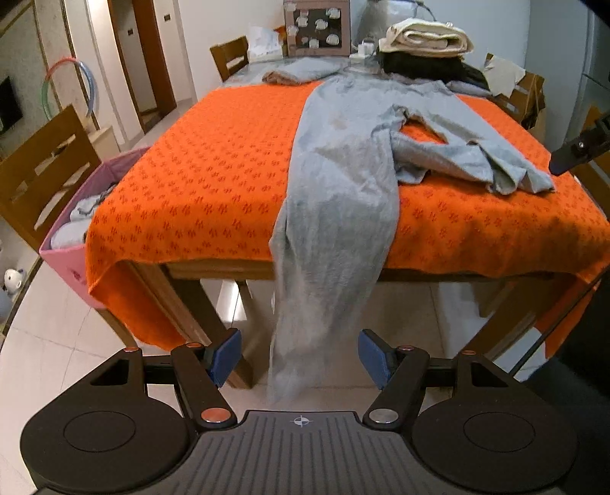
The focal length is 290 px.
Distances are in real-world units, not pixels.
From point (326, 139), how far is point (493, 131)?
34.6cm

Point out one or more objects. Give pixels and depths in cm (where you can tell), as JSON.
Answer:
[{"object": "orange cloth", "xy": [198, 171], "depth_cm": 35.0}, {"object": "wooden dining table", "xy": [214, 274]}]

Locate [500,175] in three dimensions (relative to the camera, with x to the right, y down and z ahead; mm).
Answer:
(241, -109, 273)

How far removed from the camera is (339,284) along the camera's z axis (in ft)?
1.03

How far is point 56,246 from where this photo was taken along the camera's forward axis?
0.49 meters

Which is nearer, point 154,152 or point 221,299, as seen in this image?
point 154,152

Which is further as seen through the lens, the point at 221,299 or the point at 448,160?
the point at 221,299

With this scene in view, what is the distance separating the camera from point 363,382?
2.924ft

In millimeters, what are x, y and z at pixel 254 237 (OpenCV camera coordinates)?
(-50, -30, 303)

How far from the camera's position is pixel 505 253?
27.8 centimetres

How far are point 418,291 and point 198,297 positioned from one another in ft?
2.97

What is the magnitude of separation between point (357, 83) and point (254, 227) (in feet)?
1.69

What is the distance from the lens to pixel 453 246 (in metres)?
0.28

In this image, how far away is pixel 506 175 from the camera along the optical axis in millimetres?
268

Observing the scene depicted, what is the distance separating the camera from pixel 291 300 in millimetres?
345

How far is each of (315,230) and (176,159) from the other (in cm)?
26.1

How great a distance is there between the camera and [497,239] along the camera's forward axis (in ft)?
0.89

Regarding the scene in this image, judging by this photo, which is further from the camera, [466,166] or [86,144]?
[86,144]
